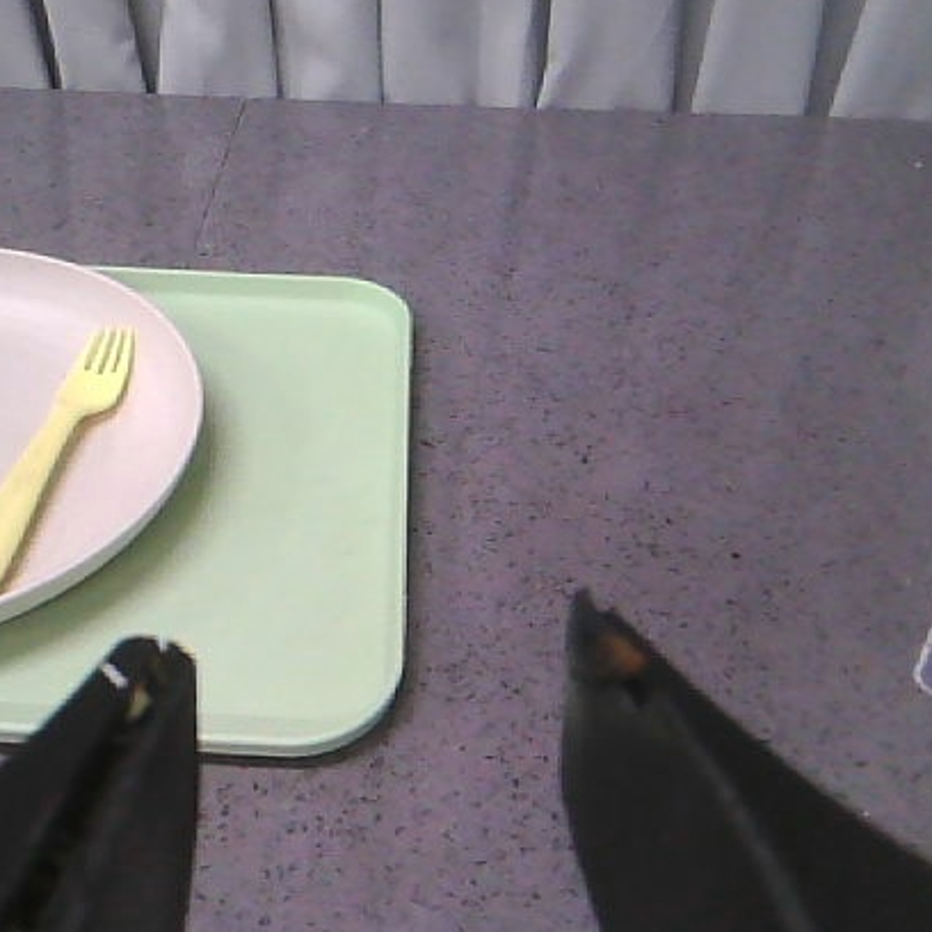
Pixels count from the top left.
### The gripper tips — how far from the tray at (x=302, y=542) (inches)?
11.5in

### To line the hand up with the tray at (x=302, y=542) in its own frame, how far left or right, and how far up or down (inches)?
0.9in to the left, 4.7in down

